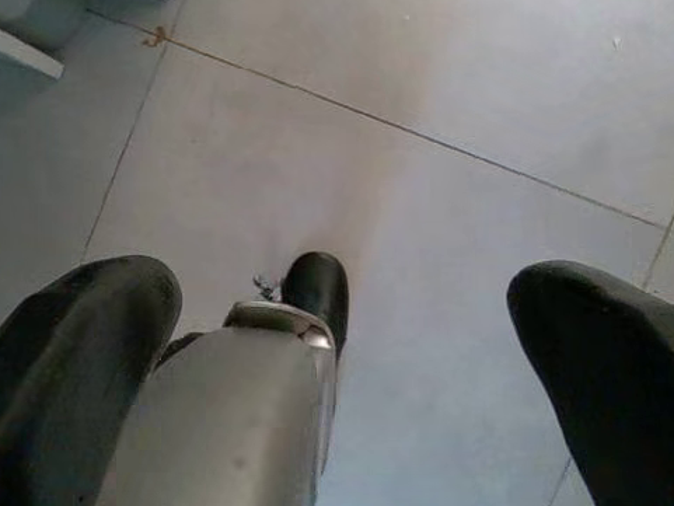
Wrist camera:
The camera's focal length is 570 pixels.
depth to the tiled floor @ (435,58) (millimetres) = 617
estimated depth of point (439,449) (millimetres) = 642
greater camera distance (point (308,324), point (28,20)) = point (28,20)
